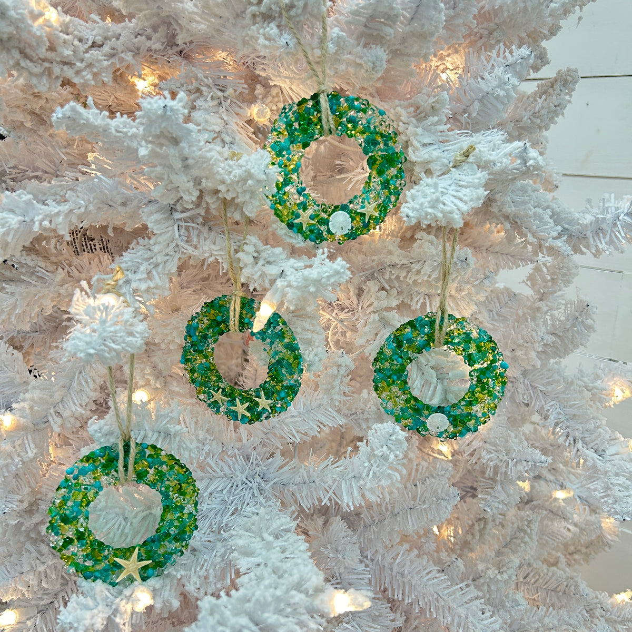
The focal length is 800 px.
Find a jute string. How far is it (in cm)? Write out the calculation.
Position in the image: (112, 388)
Edge pixels: (114, 269), (127, 480)
Size in pixels = sqrt((127 - 114)^2 + (480 - 269)^2) = 211 px
Actual size ≈ 11.2 cm
Distance = focal length * actual size / size in pixels = 800 * 11.2 / 211 = 42.5 cm
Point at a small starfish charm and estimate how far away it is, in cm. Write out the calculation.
Position in the image: (131, 566)
Edge pixels: (116, 578), (149, 559)
Size in pixels = sqrt((149 - 116)^2 + (578 - 559)^2) = 38 px
Actual size ≈ 2.0 cm
Distance = focal length * actual size / size in pixels = 800 * 2.0 / 38 = 42.1 cm
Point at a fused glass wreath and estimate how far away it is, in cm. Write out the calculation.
Position in the image: (372, 146)
Edge pixels: (333, 240), (337, 94)
Size in pixels = sqrt((337 - 333)^2 + (240 - 94)^2) = 146 px
Actual size ≈ 8.4 cm
Distance = focal length * actual size / size in pixels = 800 * 8.4 / 146 = 46.0 cm
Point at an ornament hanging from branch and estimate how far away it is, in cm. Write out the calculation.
Position in the image: (441, 344)
Edge pixels: (436, 435), (468, 147)
Size in pixels = sqrt((468 - 436)^2 + (435 - 147)^2) = 290 px
Actual size ≈ 17.6 cm
Distance = focal length * actual size / size in pixels = 800 * 17.6 / 290 = 48.6 cm
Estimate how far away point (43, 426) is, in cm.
48.4
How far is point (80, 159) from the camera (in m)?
0.508
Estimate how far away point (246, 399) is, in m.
0.483
